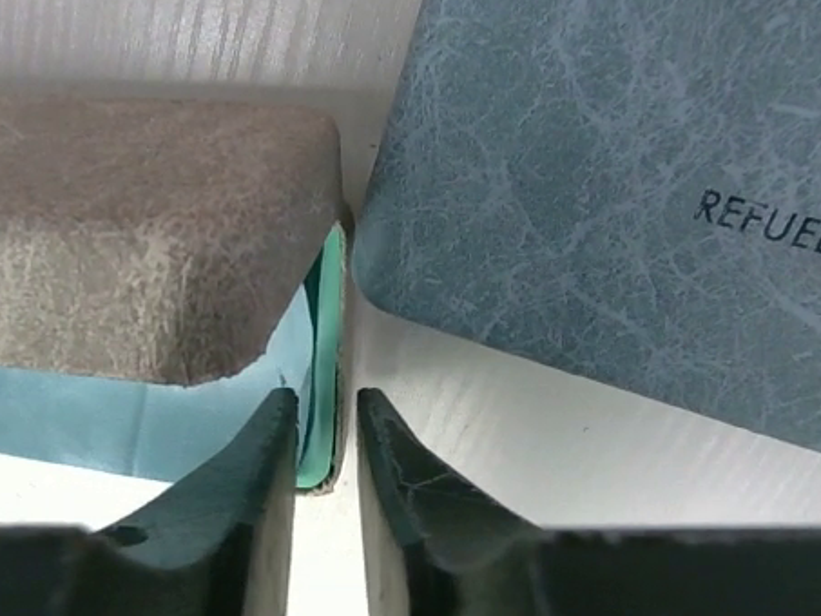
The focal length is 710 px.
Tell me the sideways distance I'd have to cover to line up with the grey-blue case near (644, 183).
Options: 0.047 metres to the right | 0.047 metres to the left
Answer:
0.047 metres to the right
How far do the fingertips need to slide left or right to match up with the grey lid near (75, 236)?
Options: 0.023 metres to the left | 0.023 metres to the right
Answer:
0.023 metres to the left
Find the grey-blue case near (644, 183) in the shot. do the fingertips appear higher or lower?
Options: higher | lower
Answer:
lower
